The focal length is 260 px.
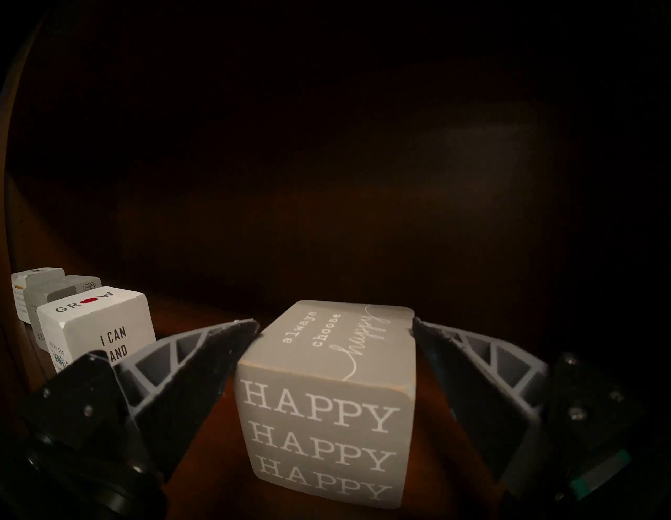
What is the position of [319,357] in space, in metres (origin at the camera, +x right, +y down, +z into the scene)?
(-0.005, 0.039, 0.097)

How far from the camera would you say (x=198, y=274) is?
0.45 meters

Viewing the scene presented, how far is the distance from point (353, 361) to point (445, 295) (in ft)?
0.68

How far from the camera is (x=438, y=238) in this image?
0.26 metres

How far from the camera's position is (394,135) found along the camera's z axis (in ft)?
0.86

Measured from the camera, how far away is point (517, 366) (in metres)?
0.07

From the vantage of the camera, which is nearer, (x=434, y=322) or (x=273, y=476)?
(x=273, y=476)

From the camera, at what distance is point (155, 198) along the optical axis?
47.8cm

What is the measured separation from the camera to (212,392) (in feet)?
0.27

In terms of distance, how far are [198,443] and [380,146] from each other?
0.30 meters

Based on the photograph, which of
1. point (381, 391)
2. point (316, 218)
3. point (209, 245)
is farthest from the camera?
point (209, 245)

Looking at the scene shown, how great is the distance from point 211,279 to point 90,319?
286mm

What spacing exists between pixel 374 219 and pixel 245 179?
20.3cm

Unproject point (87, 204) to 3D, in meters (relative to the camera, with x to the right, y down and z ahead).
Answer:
(-0.578, -0.120, 0.508)

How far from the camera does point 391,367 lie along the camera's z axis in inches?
3.55

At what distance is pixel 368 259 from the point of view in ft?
0.98

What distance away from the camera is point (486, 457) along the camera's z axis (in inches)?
2.38

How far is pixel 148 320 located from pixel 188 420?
0.18 meters

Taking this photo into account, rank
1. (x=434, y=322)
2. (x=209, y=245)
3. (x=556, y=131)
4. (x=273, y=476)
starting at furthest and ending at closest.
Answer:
(x=209, y=245), (x=434, y=322), (x=556, y=131), (x=273, y=476)

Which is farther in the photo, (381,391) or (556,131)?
(556,131)

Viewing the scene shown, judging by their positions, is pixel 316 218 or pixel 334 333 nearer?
pixel 334 333

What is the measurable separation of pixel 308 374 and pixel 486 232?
23.0cm

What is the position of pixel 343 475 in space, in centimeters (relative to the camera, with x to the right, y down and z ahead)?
(0.5, 8.9, 9.2)
